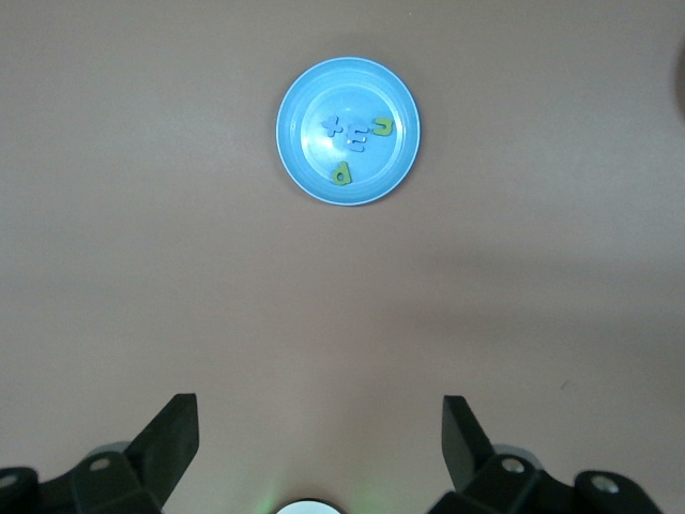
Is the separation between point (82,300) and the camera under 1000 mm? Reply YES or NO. YES
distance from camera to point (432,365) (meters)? Depth: 0.653 m.
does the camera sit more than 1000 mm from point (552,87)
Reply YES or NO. NO
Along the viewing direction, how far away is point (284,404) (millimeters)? That's 672 mm.
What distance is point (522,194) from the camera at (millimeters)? Estimated at 605 mm.
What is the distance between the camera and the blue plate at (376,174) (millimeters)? Approximately 599 mm.
